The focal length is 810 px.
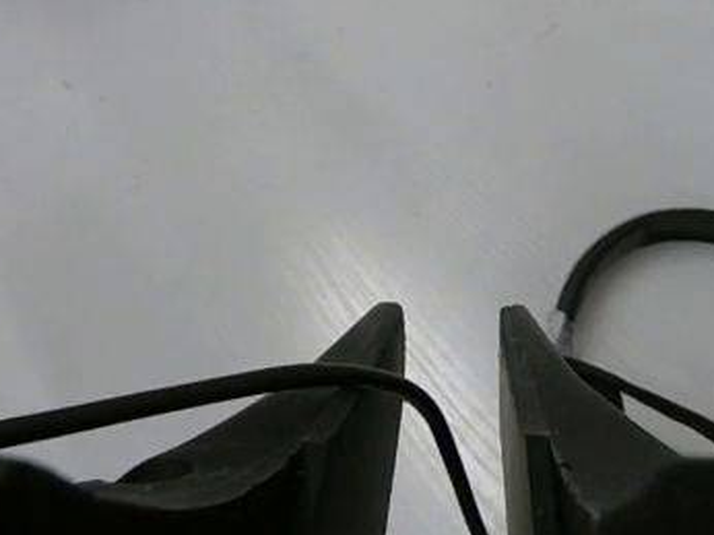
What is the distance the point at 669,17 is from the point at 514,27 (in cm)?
8.2

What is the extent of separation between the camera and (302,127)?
423 millimetres

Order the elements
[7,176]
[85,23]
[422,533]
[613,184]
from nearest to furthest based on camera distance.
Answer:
1. [422,533]
2. [613,184]
3. [7,176]
4. [85,23]

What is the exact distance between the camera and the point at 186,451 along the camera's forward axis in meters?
0.086

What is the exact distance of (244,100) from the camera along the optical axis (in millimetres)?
438

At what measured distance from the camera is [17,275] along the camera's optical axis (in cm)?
42.6

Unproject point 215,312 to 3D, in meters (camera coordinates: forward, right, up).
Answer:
(0.393, -0.064, -0.020)

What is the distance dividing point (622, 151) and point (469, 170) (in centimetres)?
7.5

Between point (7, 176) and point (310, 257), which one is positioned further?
point (7, 176)

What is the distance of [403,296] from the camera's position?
374mm

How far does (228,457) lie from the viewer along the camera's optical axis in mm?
83

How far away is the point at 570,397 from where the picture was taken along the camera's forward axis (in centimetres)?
9.6

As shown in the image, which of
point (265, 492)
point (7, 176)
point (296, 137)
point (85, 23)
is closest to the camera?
point (265, 492)

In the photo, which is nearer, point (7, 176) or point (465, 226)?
point (465, 226)

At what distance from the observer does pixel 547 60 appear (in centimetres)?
40.6

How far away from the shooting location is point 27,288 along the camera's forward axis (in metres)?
0.422

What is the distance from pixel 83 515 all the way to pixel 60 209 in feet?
1.362

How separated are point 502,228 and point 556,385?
28.0cm

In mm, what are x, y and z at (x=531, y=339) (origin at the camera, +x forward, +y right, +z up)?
(120, 26, -11)

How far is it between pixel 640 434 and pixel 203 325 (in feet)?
1.058

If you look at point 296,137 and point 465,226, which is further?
point 296,137

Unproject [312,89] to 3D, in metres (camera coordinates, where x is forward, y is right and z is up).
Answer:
(0.431, -0.023, 0.094)

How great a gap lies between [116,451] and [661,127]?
292 millimetres
